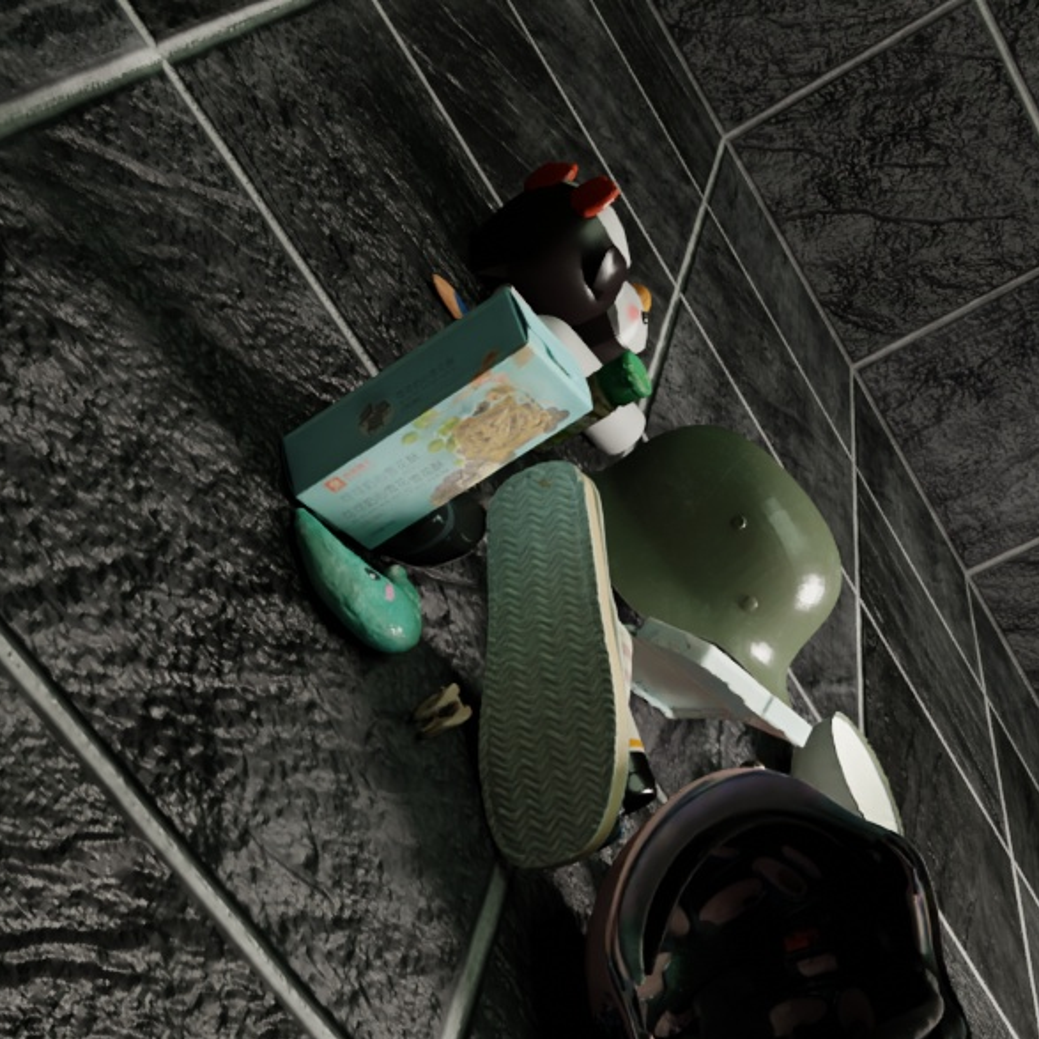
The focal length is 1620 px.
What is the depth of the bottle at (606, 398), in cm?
134.0
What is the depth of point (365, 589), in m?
0.938
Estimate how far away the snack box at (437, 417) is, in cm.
95.9
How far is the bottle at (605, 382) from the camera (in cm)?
143.6
